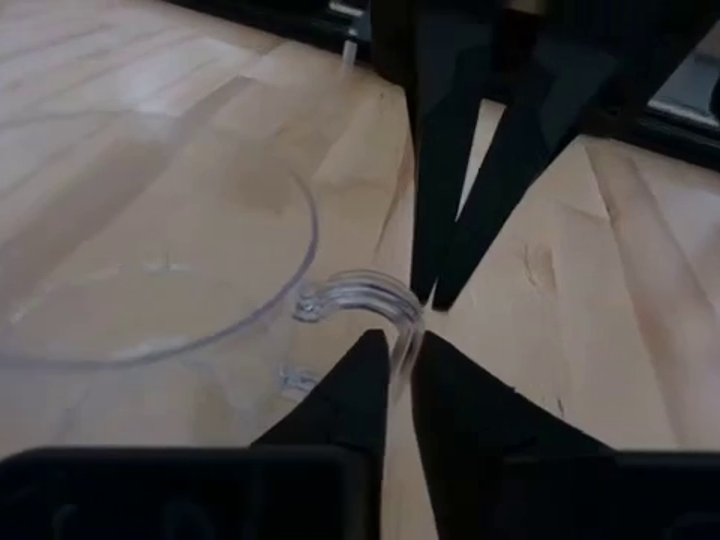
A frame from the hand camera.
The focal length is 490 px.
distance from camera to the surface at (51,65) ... 0.31 m
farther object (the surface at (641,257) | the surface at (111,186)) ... The surface at (641,257)
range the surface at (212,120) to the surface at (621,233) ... 0.27 m
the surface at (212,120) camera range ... 0.30 m
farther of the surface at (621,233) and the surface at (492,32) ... The surface at (621,233)
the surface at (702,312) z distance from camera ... 0.26 m
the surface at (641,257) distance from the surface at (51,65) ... 0.38 m
